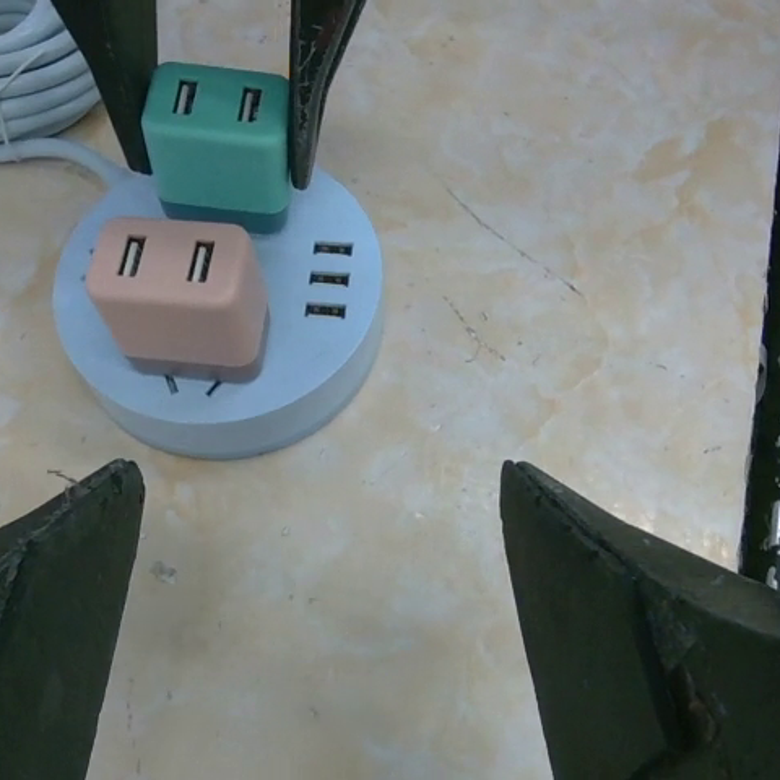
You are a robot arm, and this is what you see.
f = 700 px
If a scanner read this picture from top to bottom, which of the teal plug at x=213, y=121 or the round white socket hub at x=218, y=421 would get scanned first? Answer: the teal plug
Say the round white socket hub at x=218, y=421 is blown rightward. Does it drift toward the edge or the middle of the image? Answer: the middle
